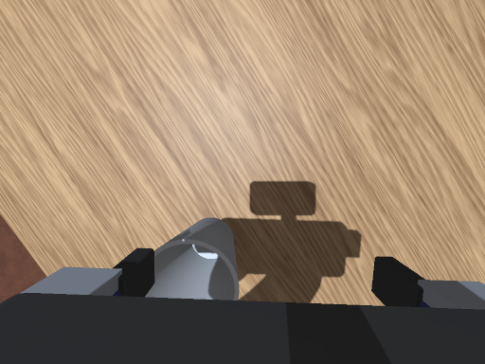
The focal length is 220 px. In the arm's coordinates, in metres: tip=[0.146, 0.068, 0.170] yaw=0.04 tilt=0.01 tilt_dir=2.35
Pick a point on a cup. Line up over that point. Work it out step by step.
Cup: pixel (197, 264)
Going straight down, the gripper lands at: (255, 211)
Error right in the image ≈ -0.056 m
Error up in the image ≈ -0.050 m
Image right, in the arm's axes = (cos(yaw), sin(yaw)) = (cos(0.04), sin(0.04)) = (0.999, 0.040)
Image up, in the arm's axes = (-sin(yaw), cos(yaw)) = (-0.040, 0.999)
Move = error right · image right + error up · image up = -0.056 · (0.999, 0.040) + (-0.050) · (-0.040, 0.999) = (-0.054, -0.052) m
Target = tip + move = (0.146, 0.068) + (-0.054, -0.052) = (0.092, 0.016) m
Length of the move = √((-0.054)² + (-0.052)²) = 0.075 m
Already lined up (within 0.02 m)? 0.075 ≥ 0.02, so no
